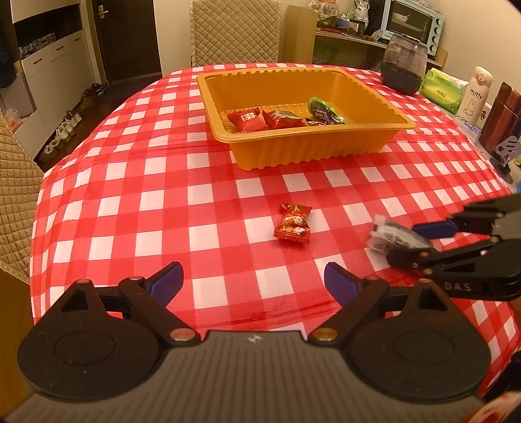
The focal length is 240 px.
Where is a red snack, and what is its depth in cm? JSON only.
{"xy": [293, 228], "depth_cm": 21.8}
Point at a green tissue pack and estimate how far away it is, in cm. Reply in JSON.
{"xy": [442, 88], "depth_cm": 50.4}
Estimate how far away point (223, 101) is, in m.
0.37
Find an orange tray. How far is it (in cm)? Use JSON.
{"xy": [285, 88], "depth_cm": 39.0}
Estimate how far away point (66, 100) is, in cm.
172.2
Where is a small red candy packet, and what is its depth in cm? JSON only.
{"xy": [277, 119], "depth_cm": 30.8}
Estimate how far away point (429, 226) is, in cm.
19.8
